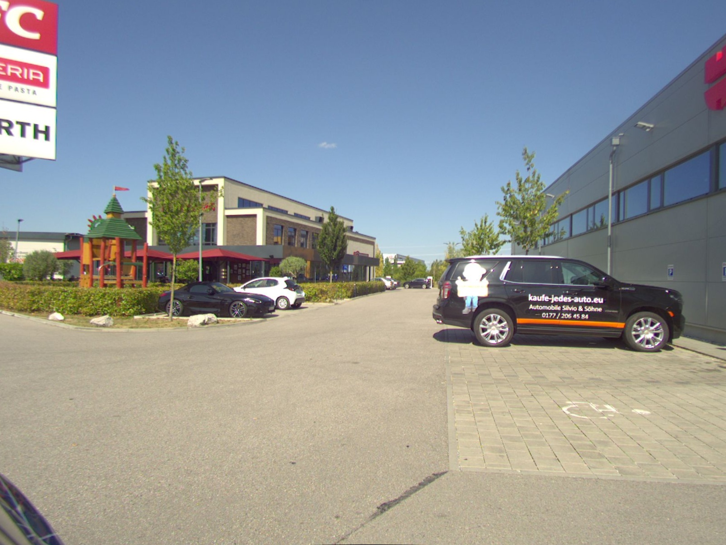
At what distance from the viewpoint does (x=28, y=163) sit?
1337 inches

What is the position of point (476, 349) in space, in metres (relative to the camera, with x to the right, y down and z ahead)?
(2.35, 1.53, 9.32)

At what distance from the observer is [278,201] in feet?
150

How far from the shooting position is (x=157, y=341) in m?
11.0

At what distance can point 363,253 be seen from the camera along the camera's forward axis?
59.4 m

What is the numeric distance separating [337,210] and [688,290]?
75.6ft

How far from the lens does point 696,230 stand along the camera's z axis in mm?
10986

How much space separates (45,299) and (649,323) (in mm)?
19703

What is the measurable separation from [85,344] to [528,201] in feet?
41.8

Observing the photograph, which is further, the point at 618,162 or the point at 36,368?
the point at 618,162

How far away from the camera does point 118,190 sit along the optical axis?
21.6 meters

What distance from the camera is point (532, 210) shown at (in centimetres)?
1375

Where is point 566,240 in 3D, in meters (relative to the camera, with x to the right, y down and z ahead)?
(10.17, -1.55, 22.47)

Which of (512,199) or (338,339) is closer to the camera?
(338,339)

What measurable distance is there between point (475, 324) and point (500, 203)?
718 cm

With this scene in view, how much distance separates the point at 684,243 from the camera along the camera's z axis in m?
11.5

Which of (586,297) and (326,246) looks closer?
(586,297)

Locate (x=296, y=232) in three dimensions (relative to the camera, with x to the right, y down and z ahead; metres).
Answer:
(-6.11, -3.55, 41.93)

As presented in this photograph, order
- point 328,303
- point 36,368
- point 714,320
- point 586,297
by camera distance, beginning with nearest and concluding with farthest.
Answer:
1. point 36,368
2. point 586,297
3. point 714,320
4. point 328,303

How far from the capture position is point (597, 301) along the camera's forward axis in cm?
918

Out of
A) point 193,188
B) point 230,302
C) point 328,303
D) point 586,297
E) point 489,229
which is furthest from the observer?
point 489,229

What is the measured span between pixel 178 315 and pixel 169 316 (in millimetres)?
1984

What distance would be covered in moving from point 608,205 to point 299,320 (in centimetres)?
1195
